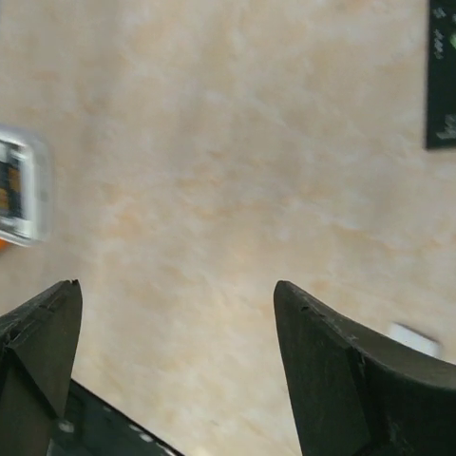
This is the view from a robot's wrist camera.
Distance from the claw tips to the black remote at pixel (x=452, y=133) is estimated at 24 centimeters.
